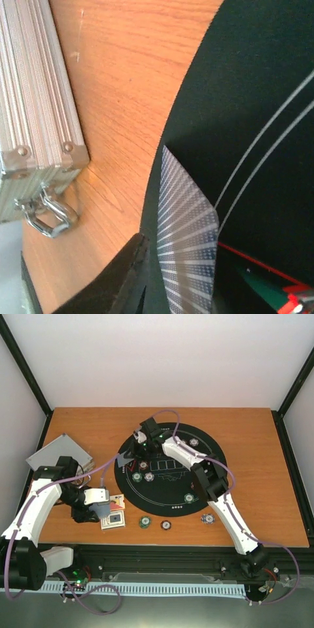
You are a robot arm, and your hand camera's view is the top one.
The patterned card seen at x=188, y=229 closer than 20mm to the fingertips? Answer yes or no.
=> Yes.
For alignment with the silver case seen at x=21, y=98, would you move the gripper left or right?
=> For the silver case seen at x=21, y=98, it's left.
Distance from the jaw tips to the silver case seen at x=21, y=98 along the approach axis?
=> Still 124mm.
